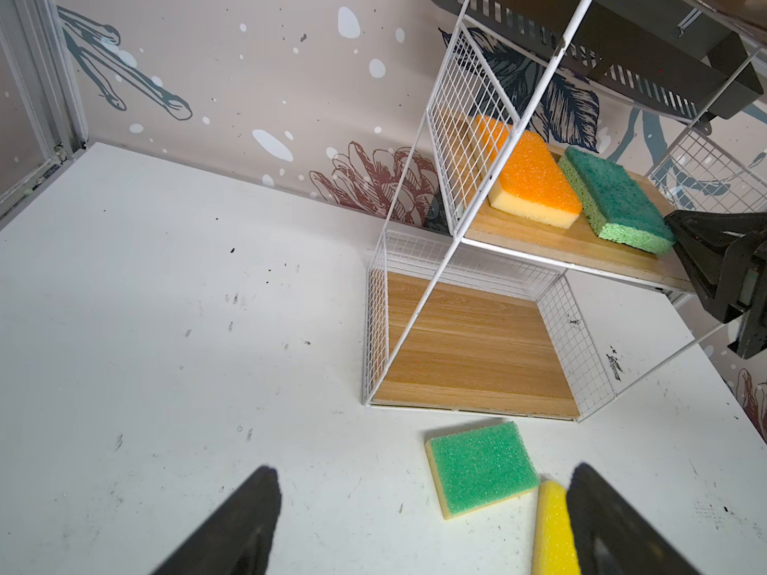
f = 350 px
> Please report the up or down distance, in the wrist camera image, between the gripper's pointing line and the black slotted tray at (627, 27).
A correction of 5.5 inches up.
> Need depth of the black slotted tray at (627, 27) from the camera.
13.6 inches or so.
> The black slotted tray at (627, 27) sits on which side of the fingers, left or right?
Going by the photo, right.
